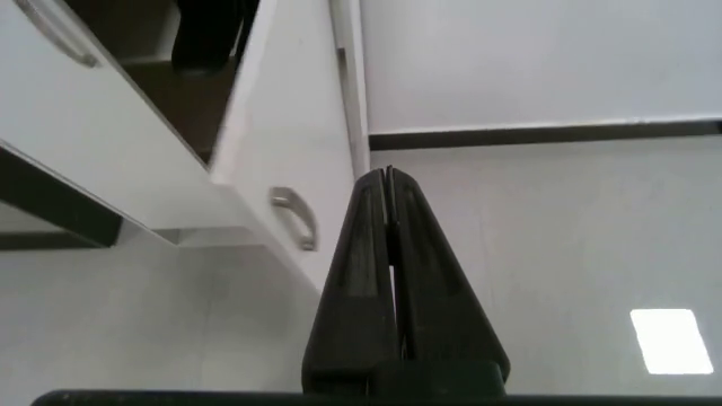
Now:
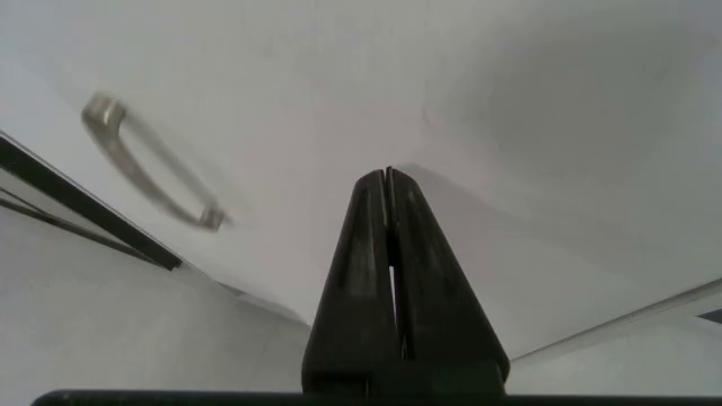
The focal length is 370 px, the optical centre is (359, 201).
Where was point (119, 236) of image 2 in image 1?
[51, 221]
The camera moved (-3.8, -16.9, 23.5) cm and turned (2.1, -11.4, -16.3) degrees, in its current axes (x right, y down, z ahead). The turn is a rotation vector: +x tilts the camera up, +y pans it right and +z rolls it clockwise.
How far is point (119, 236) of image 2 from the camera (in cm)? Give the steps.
Match in image 1: (51, 221)
Lens distortion: small
Without the rotation = (51, 221) rotated by (-2.1, 11.4, 16.3) degrees = (163, 164)
Parallax in y = 164 - 236 = -72 px
Pixels from centre = 164 - 201 = -37 px
Depth = (focal length · move down - pixels from centre · move ahead) / parallax = (370 · (-16.9) - (-37) · 23.5) / (-72) = (-6253 - (-869.5)) / (-72) = -5383.5 / (-72) = 74.8 cm
